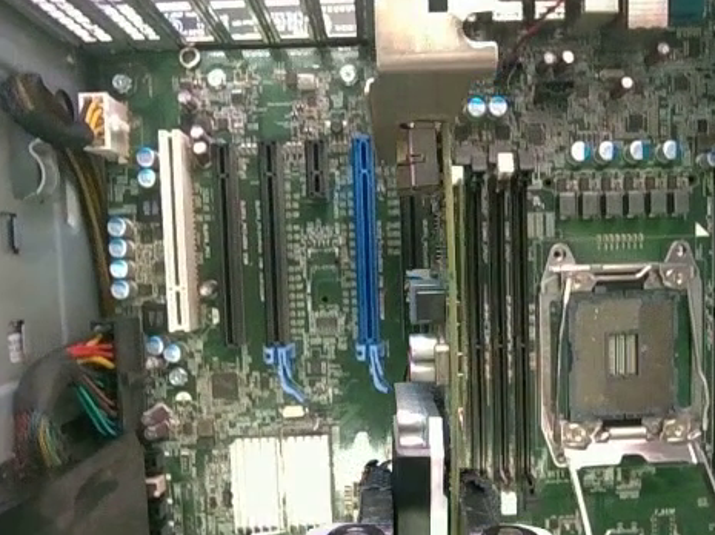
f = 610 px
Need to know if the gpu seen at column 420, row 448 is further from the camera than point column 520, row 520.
no
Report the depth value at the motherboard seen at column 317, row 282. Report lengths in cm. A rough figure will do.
28
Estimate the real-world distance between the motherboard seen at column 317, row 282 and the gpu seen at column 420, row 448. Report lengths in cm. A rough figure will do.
15
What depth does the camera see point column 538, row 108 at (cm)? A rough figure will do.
27
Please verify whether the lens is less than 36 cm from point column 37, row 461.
yes
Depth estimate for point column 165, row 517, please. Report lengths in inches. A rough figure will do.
11
